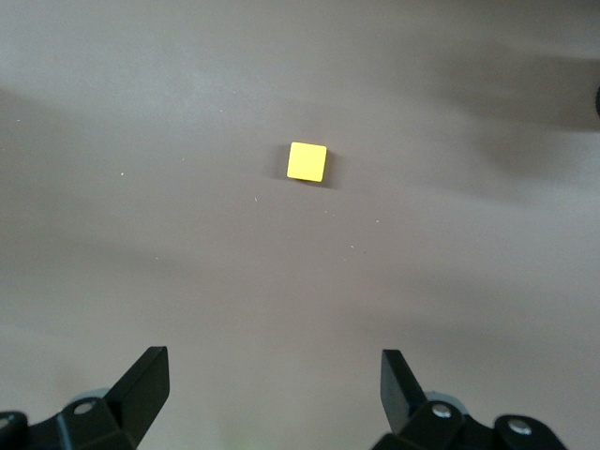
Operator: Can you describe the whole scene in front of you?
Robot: A yellow block sits on a plain, greyish surface with soft shadows and a few tiny specks. Two black gripper fingers reach in from the bottom corners, and part of something dark shows at the right edge.
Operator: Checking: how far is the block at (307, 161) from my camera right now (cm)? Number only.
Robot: 51.2
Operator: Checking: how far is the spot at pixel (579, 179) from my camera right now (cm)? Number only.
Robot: 52.0
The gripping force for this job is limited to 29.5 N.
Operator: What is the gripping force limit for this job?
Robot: The gripping force limit is 29.5 N.
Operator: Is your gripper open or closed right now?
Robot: It is open.
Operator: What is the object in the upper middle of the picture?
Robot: It is a small yellow block.
